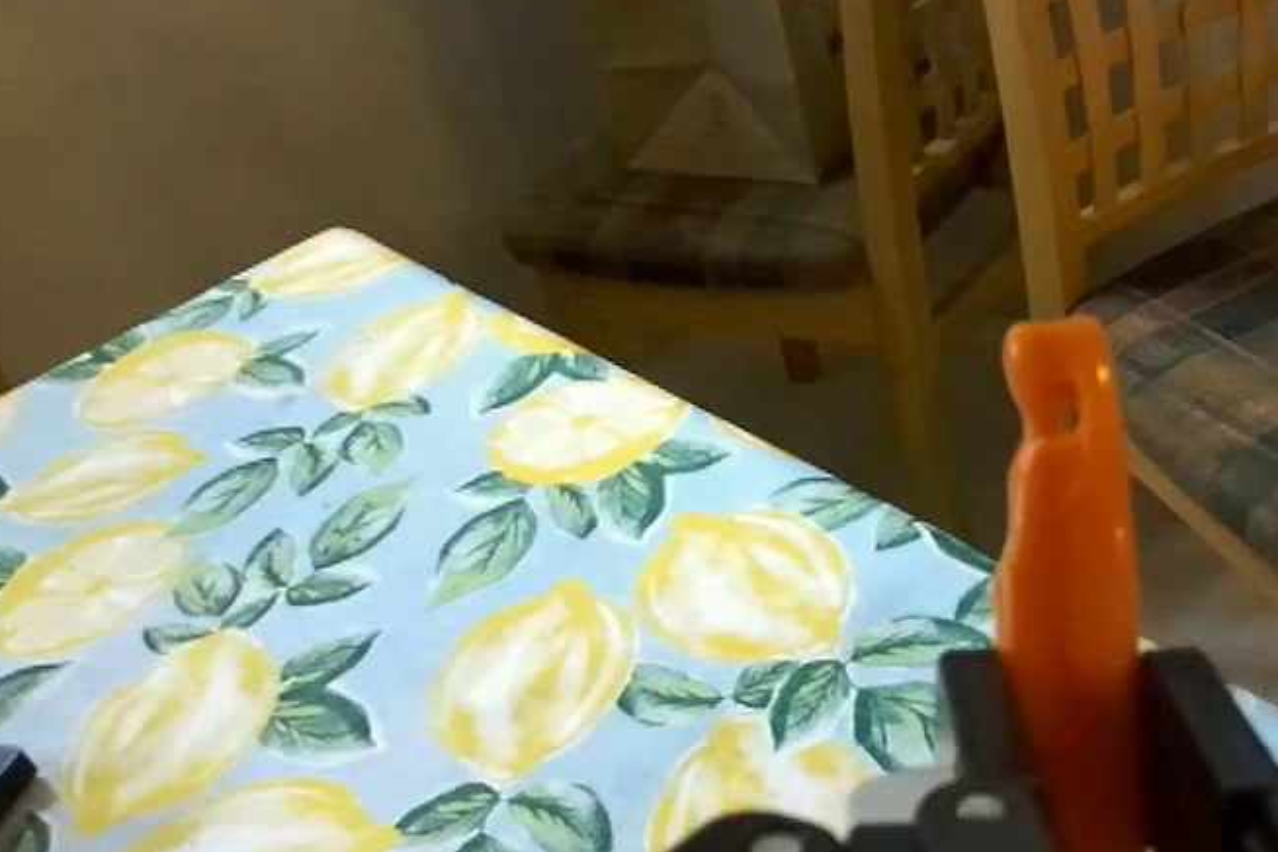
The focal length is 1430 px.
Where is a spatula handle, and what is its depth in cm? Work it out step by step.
Position in the image: (1069, 639)
Edges: (999, 653), (1140, 645)
Apparent size = √((1140 − 999)² + (653 − 645)²) = 141 px
Physical size ≈ 1.6 cm
Distance = focal length × physical size / apparent size = 1430 × 1.6 / 141 = 16.2 cm
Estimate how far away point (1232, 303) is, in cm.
108.8
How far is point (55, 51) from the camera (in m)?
1.359
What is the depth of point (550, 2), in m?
1.674
